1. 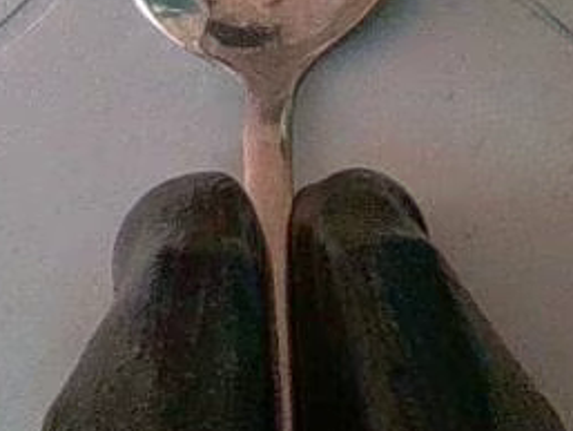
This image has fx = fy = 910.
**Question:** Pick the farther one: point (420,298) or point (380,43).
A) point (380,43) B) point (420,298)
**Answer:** A

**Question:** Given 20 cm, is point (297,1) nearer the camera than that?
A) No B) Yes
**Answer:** B

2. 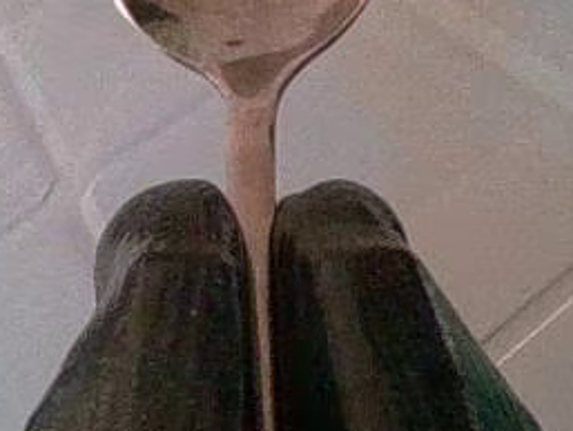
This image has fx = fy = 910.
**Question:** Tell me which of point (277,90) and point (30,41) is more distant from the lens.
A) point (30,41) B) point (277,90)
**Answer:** A

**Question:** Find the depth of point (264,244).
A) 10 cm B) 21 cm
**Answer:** A

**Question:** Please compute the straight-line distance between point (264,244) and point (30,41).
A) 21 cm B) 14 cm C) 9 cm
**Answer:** A

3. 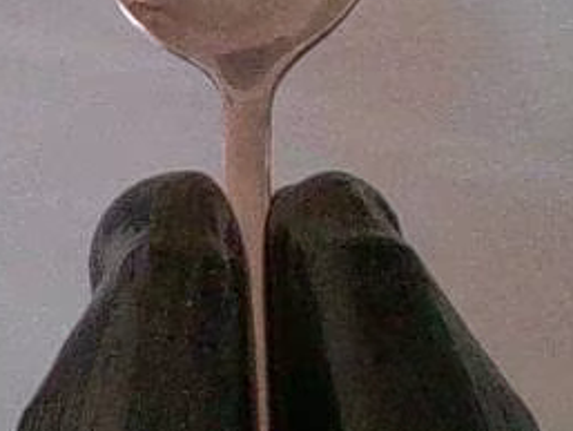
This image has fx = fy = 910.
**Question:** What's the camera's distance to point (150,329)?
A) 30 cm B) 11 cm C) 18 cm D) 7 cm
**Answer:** D

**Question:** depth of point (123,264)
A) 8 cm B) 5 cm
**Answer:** A

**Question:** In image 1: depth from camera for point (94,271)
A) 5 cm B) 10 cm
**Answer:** B

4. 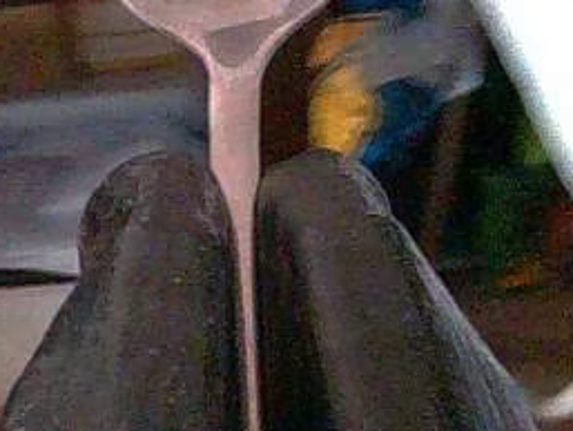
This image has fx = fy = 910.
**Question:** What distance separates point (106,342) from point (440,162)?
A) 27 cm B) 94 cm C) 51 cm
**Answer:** B

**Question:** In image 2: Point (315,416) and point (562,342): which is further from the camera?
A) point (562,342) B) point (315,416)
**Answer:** A

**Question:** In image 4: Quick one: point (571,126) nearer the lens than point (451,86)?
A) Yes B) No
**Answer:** A

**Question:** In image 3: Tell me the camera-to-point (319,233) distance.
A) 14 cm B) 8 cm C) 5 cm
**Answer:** B

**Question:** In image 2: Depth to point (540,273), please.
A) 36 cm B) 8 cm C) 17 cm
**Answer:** C

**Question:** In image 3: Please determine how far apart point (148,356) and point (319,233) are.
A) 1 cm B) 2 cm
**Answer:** B

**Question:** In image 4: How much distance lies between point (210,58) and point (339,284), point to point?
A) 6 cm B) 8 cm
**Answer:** A

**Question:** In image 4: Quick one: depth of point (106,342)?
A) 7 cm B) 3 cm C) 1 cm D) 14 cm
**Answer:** A

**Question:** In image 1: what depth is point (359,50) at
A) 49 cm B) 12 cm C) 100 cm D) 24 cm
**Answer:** B

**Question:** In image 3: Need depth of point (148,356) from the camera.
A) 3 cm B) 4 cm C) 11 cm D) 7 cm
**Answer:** D

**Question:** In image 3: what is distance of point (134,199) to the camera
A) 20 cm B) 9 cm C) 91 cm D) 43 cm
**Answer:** B

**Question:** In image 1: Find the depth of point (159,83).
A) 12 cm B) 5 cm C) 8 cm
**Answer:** A

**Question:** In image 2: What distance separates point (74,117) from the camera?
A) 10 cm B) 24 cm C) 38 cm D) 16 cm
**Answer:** B

